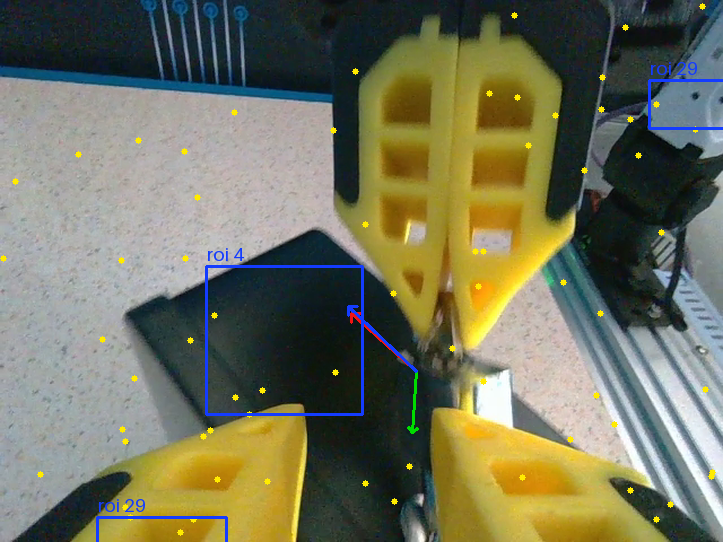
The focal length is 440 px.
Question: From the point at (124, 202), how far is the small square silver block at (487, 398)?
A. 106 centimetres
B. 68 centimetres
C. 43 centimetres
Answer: C. 43 centimetres

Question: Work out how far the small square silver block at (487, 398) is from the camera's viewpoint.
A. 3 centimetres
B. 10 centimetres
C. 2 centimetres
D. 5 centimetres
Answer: B. 10 centimetres

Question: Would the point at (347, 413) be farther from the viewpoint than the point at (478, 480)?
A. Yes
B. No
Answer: A. Yes

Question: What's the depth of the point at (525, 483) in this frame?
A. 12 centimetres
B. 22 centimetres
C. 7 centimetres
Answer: C. 7 centimetres

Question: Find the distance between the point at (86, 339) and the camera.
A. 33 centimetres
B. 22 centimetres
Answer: A. 33 centimetres

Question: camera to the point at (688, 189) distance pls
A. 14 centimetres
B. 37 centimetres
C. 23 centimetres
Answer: B. 37 centimetres

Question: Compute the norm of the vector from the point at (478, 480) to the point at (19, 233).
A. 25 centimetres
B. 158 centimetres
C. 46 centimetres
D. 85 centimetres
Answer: C. 46 centimetres

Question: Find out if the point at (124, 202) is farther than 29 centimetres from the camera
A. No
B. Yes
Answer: B. Yes

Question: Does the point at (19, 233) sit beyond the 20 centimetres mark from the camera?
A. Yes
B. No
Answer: A. Yes

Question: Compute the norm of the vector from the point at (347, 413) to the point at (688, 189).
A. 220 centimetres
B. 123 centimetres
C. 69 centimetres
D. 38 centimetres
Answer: D. 38 centimetres

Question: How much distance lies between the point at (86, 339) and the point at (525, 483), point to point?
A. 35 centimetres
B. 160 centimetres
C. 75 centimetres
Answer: A. 35 centimetres

